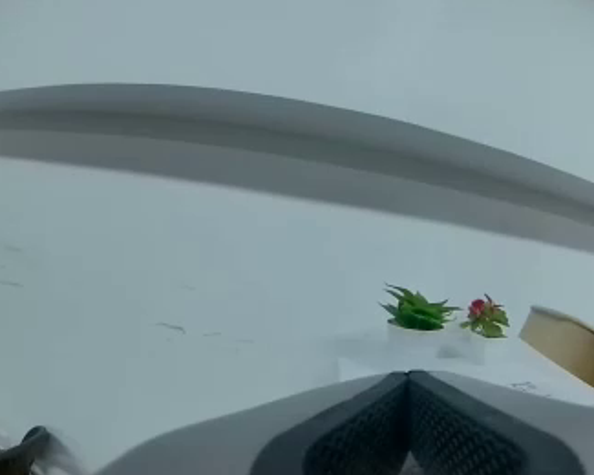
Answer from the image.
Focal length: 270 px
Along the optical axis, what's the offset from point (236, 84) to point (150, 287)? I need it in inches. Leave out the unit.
5.8
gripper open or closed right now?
Looks closed, tips together
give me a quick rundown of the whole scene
The view is mostly a pale, scuffed wall with a grey curved band running across it. At lower right, two small potted plants sit on a white surface, one spiky and one with a red bloom, next to a tan, brownish object cut off by the edge. Dark textured gripper fingers show at the bottom.
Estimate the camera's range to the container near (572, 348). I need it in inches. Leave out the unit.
5.9
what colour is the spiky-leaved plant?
Green
